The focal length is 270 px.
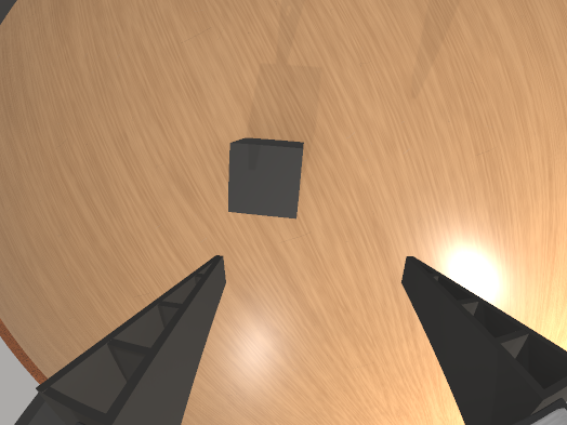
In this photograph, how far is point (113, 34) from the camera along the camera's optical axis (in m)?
0.16

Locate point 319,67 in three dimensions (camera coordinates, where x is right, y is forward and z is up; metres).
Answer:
(0.024, 0.165, 0.097)

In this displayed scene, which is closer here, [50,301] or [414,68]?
[414,68]

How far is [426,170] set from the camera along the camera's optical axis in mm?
181

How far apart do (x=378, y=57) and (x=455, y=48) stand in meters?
0.06

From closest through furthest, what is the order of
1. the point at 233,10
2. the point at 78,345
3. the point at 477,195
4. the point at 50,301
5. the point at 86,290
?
the point at 233,10 → the point at 477,195 → the point at 86,290 → the point at 50,301 → the point at 78,345

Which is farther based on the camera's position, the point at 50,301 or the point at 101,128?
the point at 50,301

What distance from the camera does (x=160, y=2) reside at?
0.15m

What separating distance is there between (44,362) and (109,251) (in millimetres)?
460

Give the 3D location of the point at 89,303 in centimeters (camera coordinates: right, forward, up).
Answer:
(-23.5, 26.3, -11.3)

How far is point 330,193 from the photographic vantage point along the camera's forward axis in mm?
194

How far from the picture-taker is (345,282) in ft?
0.71

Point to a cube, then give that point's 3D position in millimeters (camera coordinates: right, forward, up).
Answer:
[264, 176], at (-11, 152, 20)

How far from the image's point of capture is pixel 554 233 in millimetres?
187

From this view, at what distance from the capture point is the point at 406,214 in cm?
19.4

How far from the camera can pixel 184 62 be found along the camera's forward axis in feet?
0.56

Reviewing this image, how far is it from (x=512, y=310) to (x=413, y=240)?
0.597 ft

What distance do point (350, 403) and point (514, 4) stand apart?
46.2 centimetres
